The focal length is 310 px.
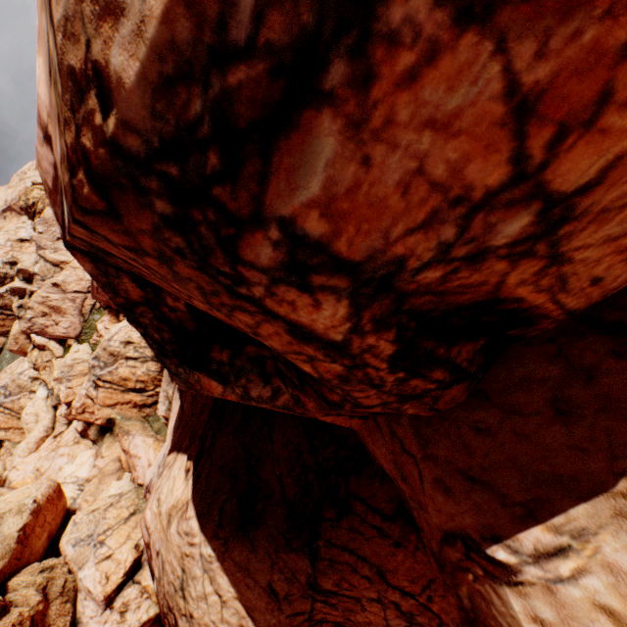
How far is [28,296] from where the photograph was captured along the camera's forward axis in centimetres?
4234

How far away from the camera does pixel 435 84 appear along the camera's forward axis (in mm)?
2064

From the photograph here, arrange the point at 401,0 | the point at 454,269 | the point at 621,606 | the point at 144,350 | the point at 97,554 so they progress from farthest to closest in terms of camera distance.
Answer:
the point at 144,350, the point at 97,554, the point at 621,606, the point at 454,269, the point at 401,0

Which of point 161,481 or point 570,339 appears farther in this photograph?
point 161,481

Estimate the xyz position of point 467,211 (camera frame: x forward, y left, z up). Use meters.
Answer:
(2.52, -1.24, 0.82)

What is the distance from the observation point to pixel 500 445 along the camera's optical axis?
4391 millimetres

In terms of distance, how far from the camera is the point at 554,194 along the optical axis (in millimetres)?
2381

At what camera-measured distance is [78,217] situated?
10.6ft

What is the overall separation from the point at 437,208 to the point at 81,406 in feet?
140

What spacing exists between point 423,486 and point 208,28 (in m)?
6.47

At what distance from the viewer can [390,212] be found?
8.46ft

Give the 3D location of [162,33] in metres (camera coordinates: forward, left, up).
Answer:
(2.10, 1.01, 1.87)

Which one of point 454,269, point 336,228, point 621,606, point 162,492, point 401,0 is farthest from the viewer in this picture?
point 162,492

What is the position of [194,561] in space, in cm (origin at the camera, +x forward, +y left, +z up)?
(1022, 388, -810)

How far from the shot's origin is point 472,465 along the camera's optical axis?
461 centimetres

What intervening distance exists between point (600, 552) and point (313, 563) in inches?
286

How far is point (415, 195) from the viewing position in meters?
2.48

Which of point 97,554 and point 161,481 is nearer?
point 161,481

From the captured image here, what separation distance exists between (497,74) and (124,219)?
10.9 ft

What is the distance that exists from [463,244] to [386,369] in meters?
2.04

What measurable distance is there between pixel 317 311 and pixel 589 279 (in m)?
2.93

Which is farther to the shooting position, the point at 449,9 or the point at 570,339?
the point at 570,339

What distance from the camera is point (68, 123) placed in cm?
305
